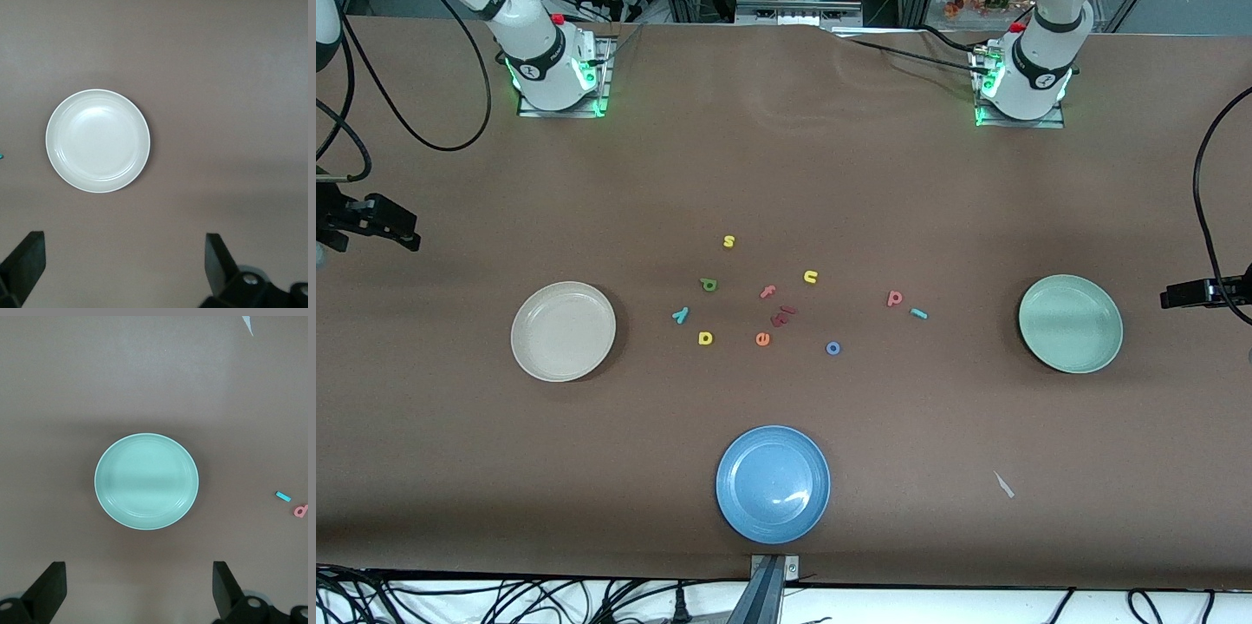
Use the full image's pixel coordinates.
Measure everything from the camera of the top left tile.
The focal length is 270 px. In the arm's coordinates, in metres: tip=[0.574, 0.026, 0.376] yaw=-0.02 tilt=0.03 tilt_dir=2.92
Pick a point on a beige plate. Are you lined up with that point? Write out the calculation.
Beige plate: at (98, 140)
Spot straight below the gripper: (143, 150)
Error right in the picture ≈ -0.088 m
Error up in the picture ≈ 0.018 m
Picture right, in the arm's axes = (cos(yaw), sin(yaw)) = (cos(-0.02), sin(-0.02)) = (1.000, -0.020)
Picture up, in the arm's axes = (-sin(yaw), cos(yaw)) = (0.020, 1.000)
Move = error right × picture right + error up × picture up = -0.088 × (1.000, -0.020) + 0.018 × (0.020, 1.000) = (-0.088, 0.020) m
Goal = tip + move = (0.574, 0.026) + (-0.088, 0.020) = (0.486, 0.046) m
Distance to move = √((-0.088)² + 0.020²) = 0.090 m
Lined up (within 0.02 m)? 0.090 ≥ 0.02, so no
